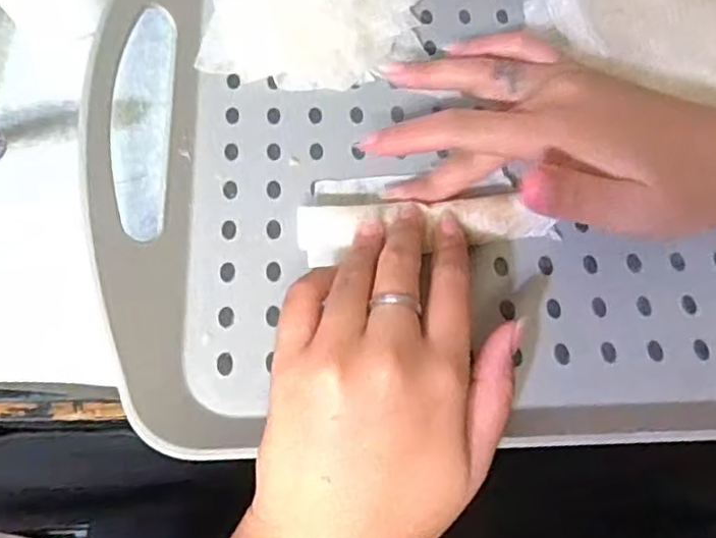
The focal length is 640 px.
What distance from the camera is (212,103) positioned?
31.9 cm

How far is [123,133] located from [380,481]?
0.207 metres

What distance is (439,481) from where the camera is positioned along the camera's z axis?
0.227 meters

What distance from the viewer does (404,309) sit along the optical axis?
234mm

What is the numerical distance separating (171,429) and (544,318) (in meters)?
0.168

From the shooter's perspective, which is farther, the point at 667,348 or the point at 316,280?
the point at 667,348

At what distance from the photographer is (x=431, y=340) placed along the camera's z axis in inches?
9.29

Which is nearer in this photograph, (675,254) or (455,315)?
(455,315)

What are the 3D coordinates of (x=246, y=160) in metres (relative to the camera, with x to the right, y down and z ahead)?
(-0.055, -0.053, 0.311)

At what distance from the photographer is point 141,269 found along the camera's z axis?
10.66 inches

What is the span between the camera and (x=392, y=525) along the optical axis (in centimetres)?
22.6

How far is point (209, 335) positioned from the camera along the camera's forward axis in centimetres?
27.9

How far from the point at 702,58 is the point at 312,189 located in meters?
0.216

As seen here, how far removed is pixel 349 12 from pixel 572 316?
0.193 metres

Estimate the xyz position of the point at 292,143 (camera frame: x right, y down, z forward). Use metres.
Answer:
(-0.033, -0.063, 0.316)

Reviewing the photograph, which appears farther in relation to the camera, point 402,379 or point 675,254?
point 675,254

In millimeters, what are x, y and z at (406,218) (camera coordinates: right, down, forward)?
(22, -23, 286)

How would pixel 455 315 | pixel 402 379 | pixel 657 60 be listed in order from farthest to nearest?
pixel 657 60 > pixel 455 315 > pixel 402 379

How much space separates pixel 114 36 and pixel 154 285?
0.120 m

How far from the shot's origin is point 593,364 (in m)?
0.288

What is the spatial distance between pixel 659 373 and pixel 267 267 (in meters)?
0.179

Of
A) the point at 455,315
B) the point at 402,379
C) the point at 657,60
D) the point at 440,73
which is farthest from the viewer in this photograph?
the point at 657,60

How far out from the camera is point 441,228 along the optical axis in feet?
0.920
